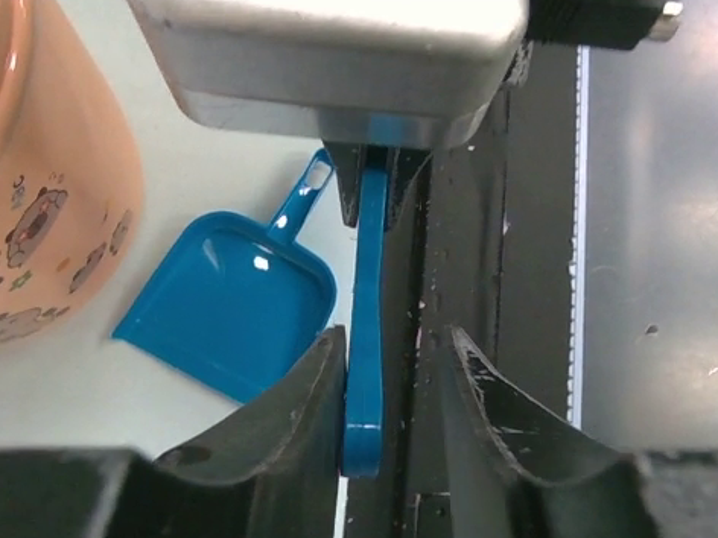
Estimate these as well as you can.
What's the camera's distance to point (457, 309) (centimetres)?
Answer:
44.1 cm.
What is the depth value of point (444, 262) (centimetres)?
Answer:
44.6 cm.
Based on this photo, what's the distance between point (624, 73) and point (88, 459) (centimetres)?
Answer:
53.5 cm.
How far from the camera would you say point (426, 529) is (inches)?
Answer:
16.2 in.
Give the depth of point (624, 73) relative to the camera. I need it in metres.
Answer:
0.481 m.
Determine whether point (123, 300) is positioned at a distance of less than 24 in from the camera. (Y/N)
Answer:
Y.
